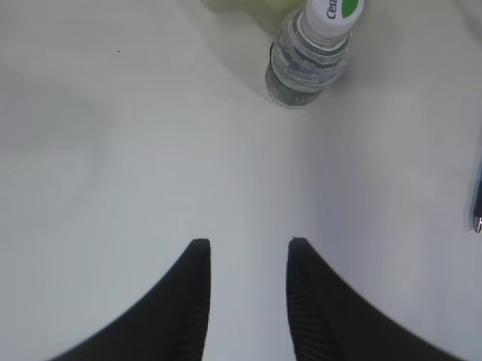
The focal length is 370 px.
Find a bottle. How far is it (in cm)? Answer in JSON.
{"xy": [309, 54], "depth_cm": 25.9}
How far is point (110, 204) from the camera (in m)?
0.391
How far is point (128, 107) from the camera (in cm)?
39.4
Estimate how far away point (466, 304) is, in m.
0.385
